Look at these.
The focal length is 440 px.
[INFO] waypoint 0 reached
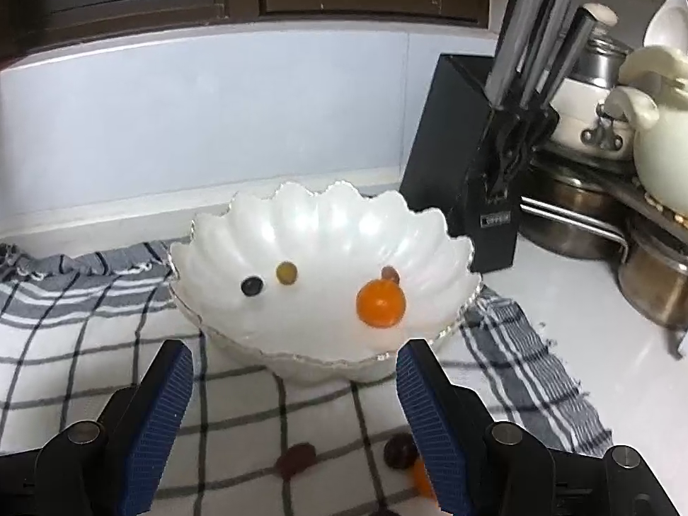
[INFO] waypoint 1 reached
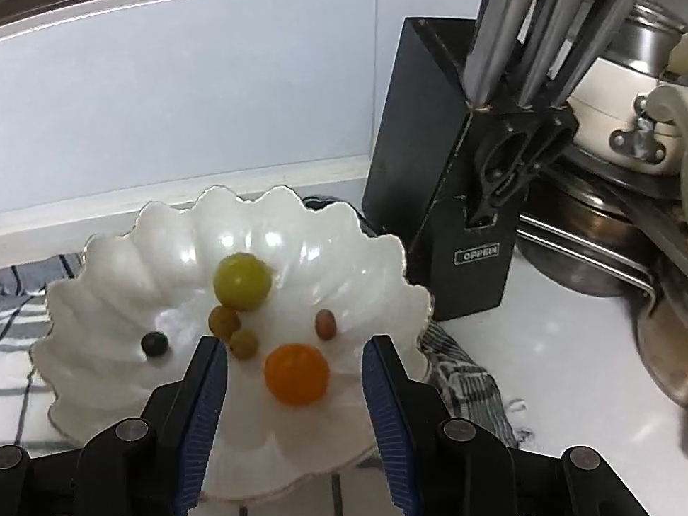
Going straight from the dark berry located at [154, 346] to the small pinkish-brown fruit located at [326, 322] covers 13.7cm.
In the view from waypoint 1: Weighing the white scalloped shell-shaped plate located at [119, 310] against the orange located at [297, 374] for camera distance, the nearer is the orange.
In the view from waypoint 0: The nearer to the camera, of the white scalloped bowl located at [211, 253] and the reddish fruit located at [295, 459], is the reddish fruit.
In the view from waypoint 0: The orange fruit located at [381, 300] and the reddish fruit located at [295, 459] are 16.1cm apart.
